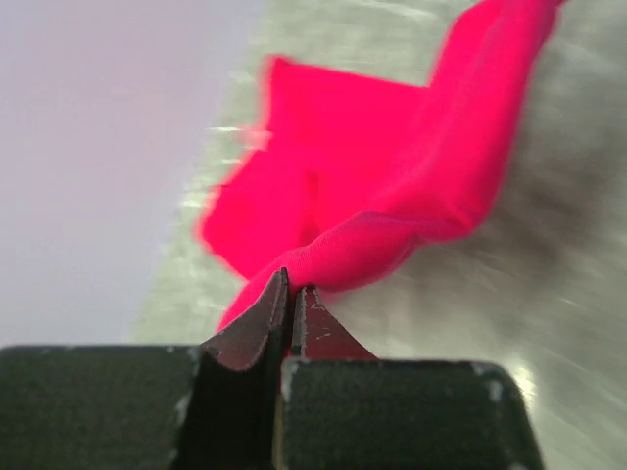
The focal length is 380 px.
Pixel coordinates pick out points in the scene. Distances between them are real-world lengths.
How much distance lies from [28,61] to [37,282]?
27.3cm

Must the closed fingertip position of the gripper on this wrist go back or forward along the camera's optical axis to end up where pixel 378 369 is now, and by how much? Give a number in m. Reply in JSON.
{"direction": "back", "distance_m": 0.116}

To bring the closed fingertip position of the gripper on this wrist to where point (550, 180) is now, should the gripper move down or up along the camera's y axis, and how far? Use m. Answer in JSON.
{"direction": "up", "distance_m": 0.057}

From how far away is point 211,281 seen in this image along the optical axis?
0.485m

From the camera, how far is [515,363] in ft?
0.819

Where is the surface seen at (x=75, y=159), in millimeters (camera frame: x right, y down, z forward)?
(-300, -100, 483)

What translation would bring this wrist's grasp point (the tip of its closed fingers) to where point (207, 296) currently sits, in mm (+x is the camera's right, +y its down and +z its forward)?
(-127, 56, 335)

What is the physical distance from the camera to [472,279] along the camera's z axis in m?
0.279

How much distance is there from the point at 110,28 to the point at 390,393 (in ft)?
1.839

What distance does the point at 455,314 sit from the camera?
28.2 centimetres

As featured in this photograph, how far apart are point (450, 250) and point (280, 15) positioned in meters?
0.410

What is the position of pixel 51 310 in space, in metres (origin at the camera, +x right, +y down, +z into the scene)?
(-0.363, 0.102, 0.529)

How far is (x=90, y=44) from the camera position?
17.72 inches

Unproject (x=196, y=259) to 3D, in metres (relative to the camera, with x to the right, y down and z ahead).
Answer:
(-0.156, 0.030, 0.517)

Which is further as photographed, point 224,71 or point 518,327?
point 224,71

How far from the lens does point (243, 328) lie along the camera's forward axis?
9.1 cm

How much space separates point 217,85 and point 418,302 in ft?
1.465

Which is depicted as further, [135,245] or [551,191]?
[135,245]

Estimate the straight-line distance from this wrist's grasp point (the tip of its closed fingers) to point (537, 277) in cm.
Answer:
18.7

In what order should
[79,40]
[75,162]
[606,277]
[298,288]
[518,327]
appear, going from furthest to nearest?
1. [75,162]
2. [79,40]
3. [518,327]
4. [606,277]
5. [298,288]

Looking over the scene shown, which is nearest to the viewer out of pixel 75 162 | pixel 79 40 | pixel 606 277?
pixel 606 277

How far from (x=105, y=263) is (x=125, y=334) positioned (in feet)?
0.407

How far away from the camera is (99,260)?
548 millimetres

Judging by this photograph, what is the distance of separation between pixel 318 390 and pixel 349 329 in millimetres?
316

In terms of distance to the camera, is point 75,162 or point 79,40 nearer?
point 79,40

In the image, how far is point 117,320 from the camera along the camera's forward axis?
23.56 inches

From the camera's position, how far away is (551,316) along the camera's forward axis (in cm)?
24.3
